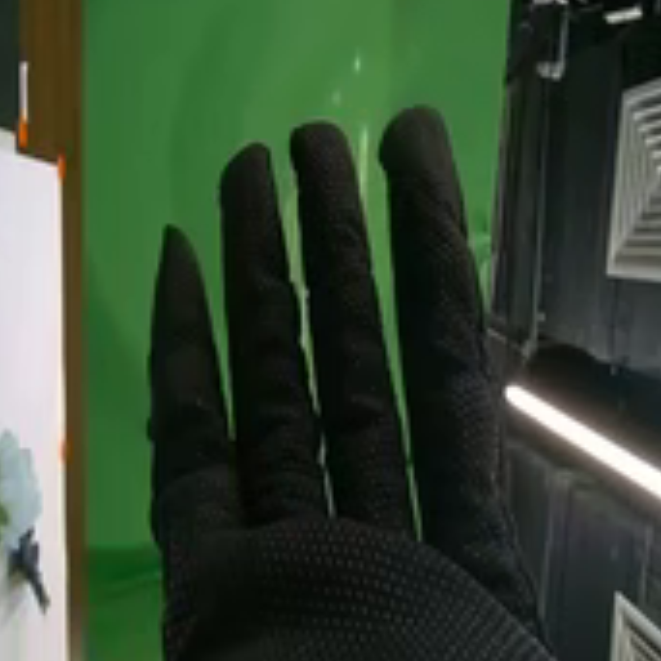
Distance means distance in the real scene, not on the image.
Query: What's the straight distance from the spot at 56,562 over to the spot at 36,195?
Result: A string stretched from the spot at 56,562 to the spot at 36,195 would measure 21.3 centimetres.
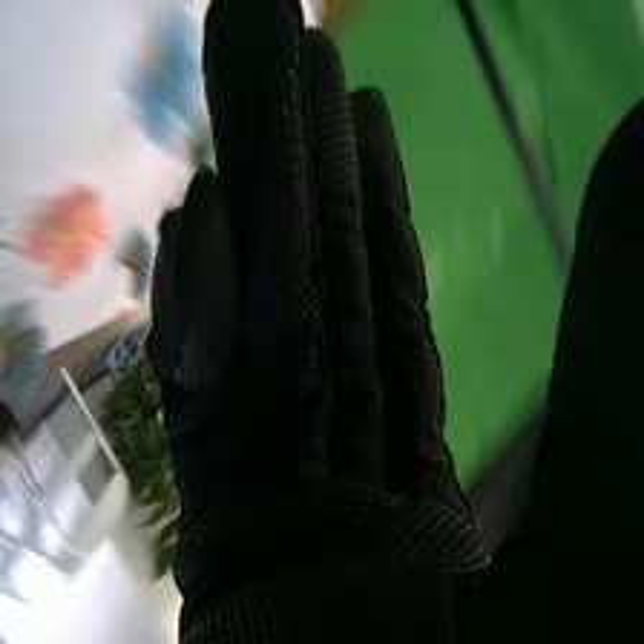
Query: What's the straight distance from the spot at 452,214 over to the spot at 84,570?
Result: A string stretched from the spot at 452,214 to the spot at 84,570 would measure 276.5 centimetres.
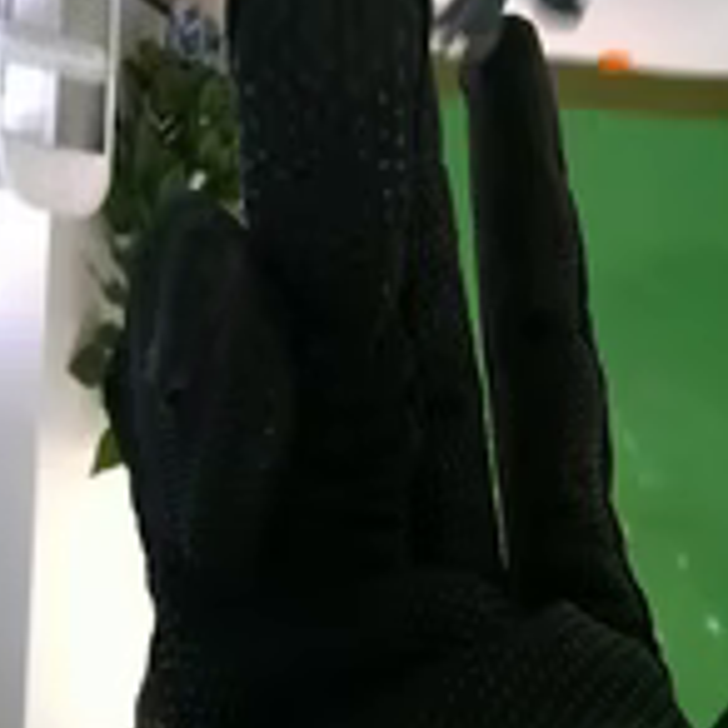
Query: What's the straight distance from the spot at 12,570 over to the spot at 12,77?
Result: A string stretched from the spot at 12,570 to the spot at 12,77 would measure 115.1 centimetres.
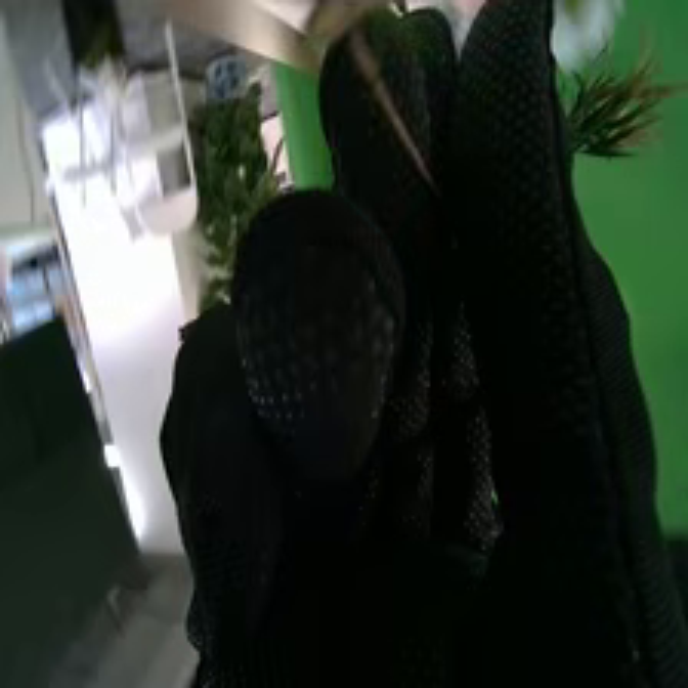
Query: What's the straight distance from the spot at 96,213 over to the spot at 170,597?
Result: A string stretched from the spot at 96,213 to the spot at 170,597 would measure 186.4 centimetres.
